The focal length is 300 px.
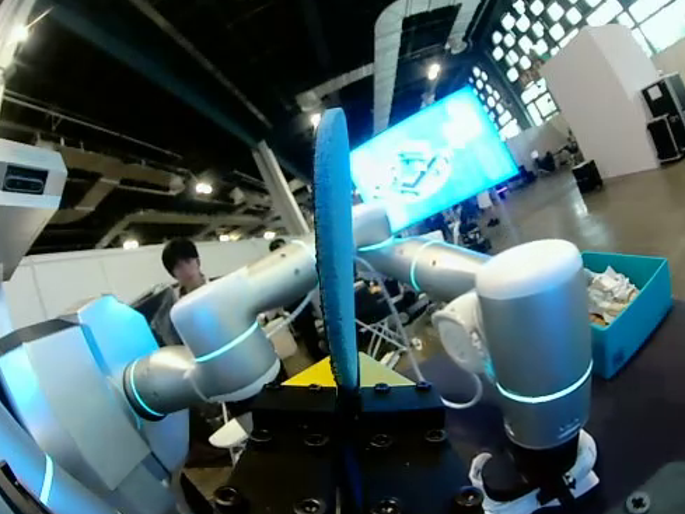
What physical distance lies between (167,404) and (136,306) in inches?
104.46

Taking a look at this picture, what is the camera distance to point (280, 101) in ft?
17.813

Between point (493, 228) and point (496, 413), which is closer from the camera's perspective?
point (496, 413)

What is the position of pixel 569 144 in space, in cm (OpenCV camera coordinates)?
(501.2, -243.7, 474.9)

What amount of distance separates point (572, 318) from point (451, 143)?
1731mm

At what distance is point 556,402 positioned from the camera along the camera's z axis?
17.2 cm

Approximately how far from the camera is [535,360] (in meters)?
0.177

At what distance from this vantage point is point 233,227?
6.853m

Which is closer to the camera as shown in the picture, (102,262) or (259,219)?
(102,262)

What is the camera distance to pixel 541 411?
0.592ft

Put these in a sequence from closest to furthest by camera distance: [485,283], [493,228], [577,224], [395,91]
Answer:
[485,283], [577,224], [493,228], [395,91]

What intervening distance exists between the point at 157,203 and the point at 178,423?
6.298m

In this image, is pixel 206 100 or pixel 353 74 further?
pixel 353 74

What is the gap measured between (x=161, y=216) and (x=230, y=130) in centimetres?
236.2

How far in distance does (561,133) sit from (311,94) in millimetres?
5632

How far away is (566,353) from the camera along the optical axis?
0.166 metres

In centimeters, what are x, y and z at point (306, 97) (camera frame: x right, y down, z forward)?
(-78.1, -332.7, 550.2)

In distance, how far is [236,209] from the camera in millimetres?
6881

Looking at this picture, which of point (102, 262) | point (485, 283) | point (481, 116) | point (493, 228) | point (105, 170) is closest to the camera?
point (485, 283)

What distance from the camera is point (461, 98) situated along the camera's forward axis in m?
1.522

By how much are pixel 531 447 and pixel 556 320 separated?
0.479 ft

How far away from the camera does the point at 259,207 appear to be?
7.112 metres

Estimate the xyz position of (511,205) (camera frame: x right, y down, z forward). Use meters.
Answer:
(3.758, -1.127, 5.715)
